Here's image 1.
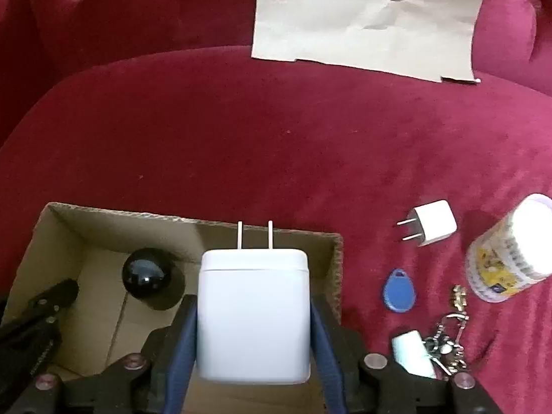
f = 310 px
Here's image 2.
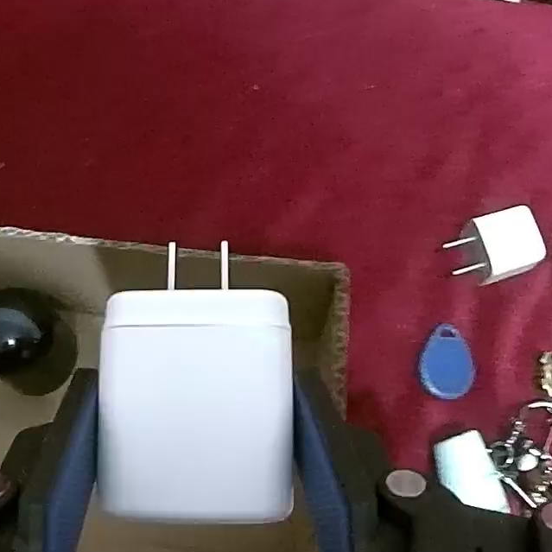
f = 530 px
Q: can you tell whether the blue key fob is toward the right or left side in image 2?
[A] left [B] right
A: [B]
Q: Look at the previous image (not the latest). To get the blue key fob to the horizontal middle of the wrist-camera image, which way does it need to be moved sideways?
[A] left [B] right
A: [A]
